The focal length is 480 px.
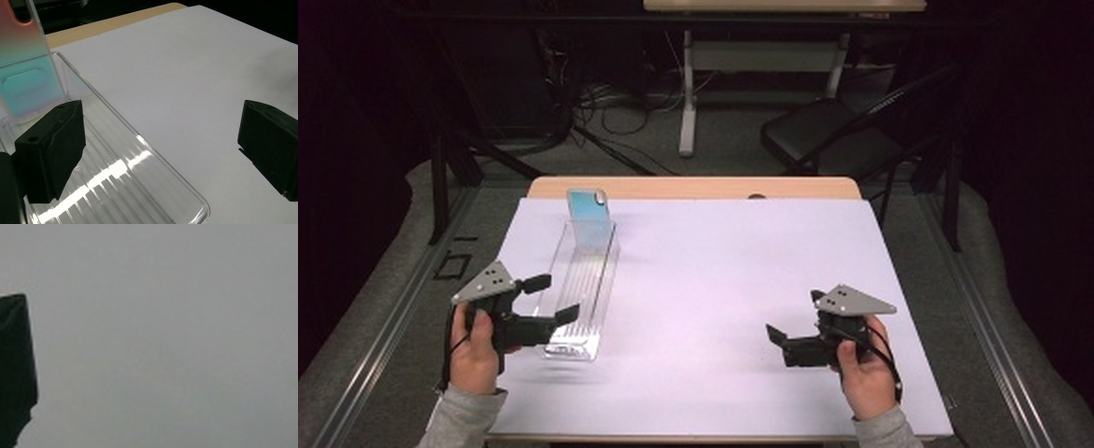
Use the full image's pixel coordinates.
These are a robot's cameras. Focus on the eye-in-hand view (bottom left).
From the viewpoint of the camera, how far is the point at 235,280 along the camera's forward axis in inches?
10.45

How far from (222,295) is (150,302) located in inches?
1.57

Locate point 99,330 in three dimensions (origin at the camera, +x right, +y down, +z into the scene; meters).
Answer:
(-0.025, -0.003, 0.258)

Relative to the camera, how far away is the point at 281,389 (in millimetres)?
221

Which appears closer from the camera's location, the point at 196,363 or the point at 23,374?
the point at 23,374

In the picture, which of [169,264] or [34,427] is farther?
[169,264]

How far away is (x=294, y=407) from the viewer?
21.5cm

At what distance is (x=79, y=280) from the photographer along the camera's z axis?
0.283 metres

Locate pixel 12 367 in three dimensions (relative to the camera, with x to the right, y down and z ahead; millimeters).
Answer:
(-22, 5, 83)

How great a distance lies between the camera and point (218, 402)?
0.731ft

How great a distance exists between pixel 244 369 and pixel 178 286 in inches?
2.58

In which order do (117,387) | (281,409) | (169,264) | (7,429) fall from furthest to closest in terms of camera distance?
1. (169,264)
2. (117,387)
3. (281,409)
4. (7,429)

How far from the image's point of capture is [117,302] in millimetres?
269

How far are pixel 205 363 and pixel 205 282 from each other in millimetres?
54

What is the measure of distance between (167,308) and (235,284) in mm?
41

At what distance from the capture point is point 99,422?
0.227 m

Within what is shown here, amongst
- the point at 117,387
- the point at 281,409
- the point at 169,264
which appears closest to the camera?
the point at 281,409

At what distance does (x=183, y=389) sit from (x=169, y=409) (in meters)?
0.012

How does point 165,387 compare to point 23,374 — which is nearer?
point 23,374

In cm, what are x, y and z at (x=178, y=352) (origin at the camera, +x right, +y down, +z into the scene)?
(1.6, 0.8, 24.2)

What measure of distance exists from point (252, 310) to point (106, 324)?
78mm

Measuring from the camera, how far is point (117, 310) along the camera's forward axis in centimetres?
26.5

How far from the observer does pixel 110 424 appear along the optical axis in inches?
8.89
